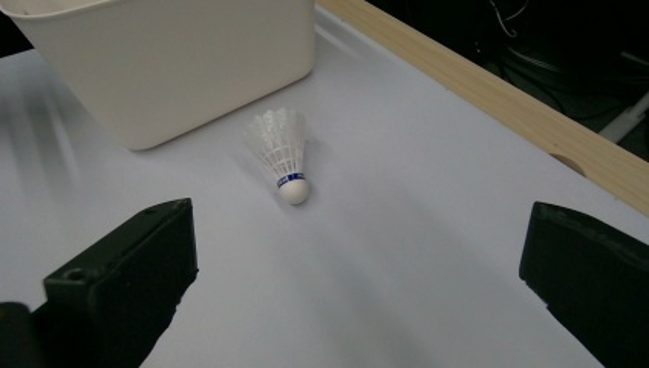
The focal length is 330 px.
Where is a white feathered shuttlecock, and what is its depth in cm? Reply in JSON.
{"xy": [282, 154], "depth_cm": 29.2}
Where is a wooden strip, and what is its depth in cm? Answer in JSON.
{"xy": [490, 92], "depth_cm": 42.0}
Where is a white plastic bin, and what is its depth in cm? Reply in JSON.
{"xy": [167, 62], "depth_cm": 28.8}
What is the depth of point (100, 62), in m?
0.256
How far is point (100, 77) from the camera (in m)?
0.265
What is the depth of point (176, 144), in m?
0.351
